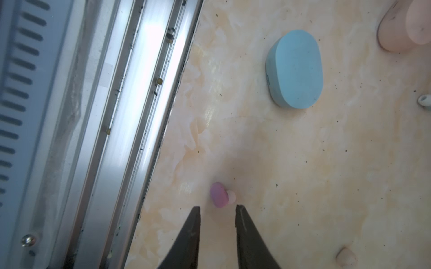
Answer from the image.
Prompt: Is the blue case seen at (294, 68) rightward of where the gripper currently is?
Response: yes

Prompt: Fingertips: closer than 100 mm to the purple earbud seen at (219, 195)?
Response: yes

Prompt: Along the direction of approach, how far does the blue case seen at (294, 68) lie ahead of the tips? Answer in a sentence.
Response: Looking down the gripper's axis, the fingertips are behind the blue case seen at (294, 68) by 66 mm.

